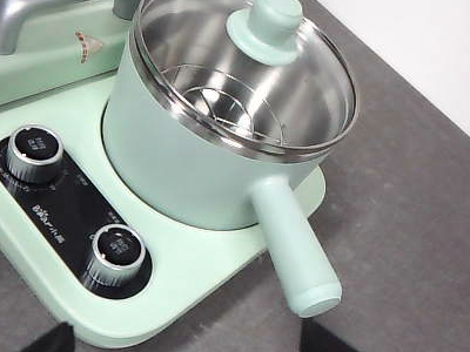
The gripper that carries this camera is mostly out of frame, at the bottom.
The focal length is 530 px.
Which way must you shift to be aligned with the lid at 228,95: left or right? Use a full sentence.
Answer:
The side of the gripper that the lid at 228,95 is on is the right.
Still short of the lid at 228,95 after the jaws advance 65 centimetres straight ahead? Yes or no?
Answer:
no
